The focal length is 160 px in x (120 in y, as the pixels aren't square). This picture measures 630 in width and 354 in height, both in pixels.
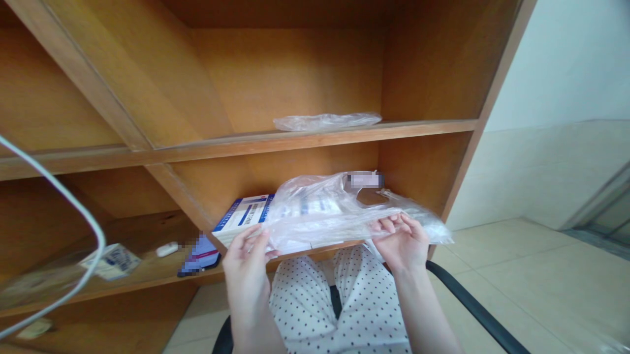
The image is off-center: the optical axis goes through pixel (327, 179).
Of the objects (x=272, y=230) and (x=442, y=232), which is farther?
(x=442, y=232)

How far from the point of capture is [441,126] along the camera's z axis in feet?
0.90

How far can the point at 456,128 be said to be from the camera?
28.6cm

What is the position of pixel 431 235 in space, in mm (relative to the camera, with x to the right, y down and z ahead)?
(254, 182, 393)

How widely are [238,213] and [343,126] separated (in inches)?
13.01

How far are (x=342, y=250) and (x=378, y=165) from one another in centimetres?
47.2

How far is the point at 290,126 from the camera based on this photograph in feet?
1.09

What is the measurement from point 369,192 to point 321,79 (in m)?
0.53

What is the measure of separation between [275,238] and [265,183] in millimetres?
437

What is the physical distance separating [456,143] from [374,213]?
0.27 meters

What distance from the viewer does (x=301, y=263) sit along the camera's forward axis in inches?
21.89

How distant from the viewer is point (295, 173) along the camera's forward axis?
64.2cm

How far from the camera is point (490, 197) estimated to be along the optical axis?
112.7 centimetres

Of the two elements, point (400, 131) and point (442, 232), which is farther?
point (442, 232)

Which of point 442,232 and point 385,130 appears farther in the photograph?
point 442,232

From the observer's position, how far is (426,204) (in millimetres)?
466

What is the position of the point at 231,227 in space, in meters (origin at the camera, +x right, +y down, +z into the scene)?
(-0.179, 0.119, 0.297)

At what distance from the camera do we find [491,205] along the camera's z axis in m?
1.17

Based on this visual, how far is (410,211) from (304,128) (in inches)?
16.50

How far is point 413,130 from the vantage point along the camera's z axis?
0.27 m

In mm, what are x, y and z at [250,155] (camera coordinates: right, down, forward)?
(-274, -109, 565)
